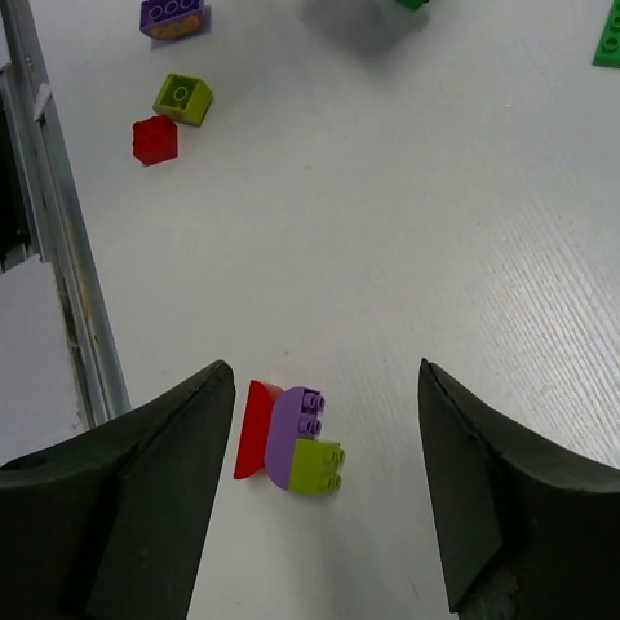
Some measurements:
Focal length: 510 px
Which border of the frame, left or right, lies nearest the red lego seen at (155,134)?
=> left
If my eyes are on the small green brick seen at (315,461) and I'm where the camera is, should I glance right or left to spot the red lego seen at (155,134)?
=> left
